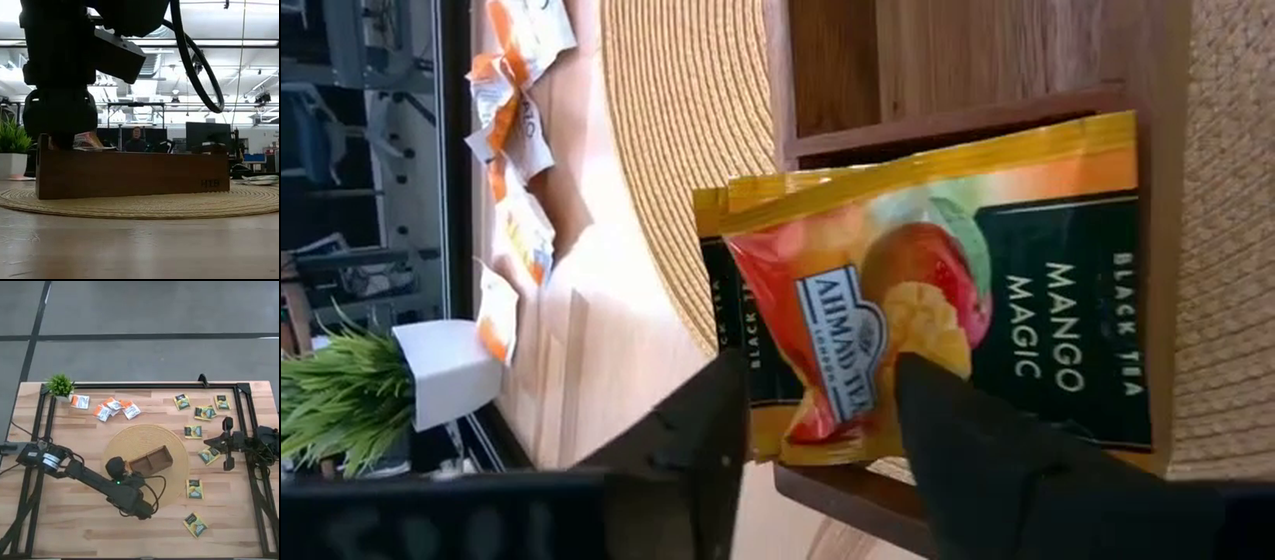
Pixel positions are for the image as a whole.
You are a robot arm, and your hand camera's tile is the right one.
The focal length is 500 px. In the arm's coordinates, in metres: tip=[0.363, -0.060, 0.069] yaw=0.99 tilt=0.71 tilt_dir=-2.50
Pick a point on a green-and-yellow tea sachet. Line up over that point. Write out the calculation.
Green-and-yellow tea sachet: pixel (934, 296)
Spot straight below the gripper: (829, 372)
Offset right in the picture ≈ 0.021 m
Offset up in the picture ≈ 0.017 m
Picture right, in the arm's axes = (cos(yaw), sin(yaw)) = (cos(0.99), sin(0.99)) = (0.549, 0.836)
Picture up, in the arm's axes = (-sin(yaw), cos(yaw)) = (-0.836, 0.549)
Move = offset right × picture right + offset up × picture up = 0.021 × (0.549, 0.836) + 0.017 × (-0.836, 0.549) = (-0.003, 0.027) m
Target = tip + move = (0.363, -0.060) + (-0.003, 0.027) = (0.360, -0.033) m
Length of the move = √((-0.003)² + 0.027²) = 0.027 m
Lined up before moving (within 0.02 m)? 0.027 ≥ 0.02, so no
